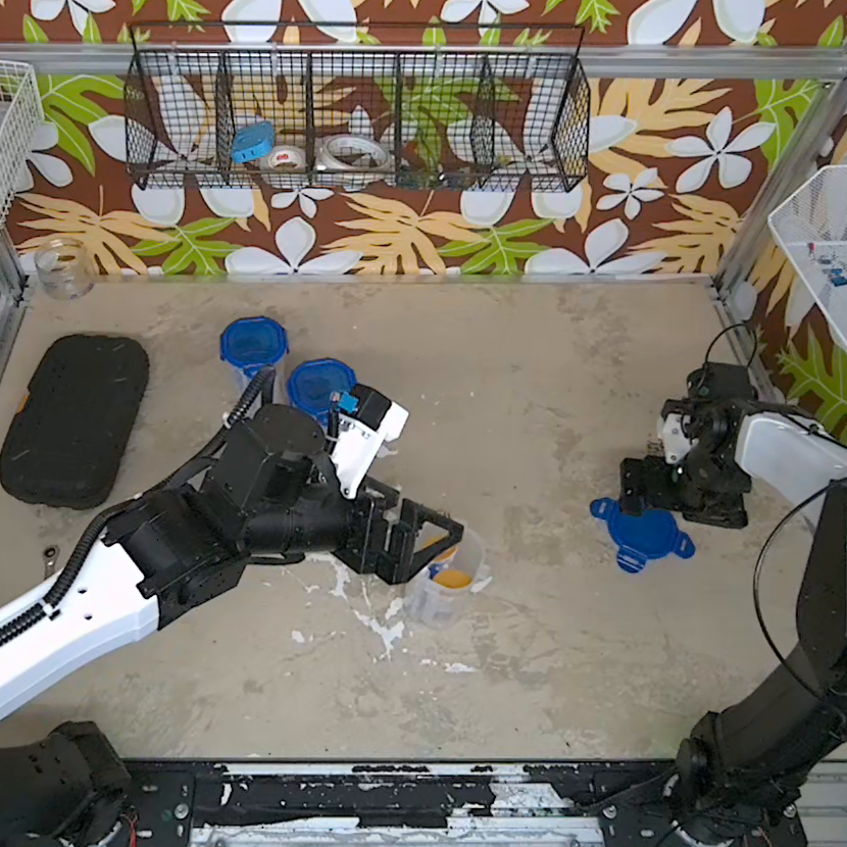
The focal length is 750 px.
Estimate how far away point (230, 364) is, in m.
0.947
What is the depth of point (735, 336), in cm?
123.1
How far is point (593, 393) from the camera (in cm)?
109.1
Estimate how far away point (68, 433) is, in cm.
96.6
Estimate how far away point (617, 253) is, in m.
1.237
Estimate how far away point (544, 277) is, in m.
1.275
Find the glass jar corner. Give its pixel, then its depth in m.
(67, 269), 1.243 m
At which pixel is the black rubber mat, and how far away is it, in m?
(65, 440), 0.964 m
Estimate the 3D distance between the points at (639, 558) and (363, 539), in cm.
49.2
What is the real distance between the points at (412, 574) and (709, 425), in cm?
34.2
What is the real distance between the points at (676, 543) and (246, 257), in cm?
76.4
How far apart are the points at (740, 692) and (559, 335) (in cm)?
53.8
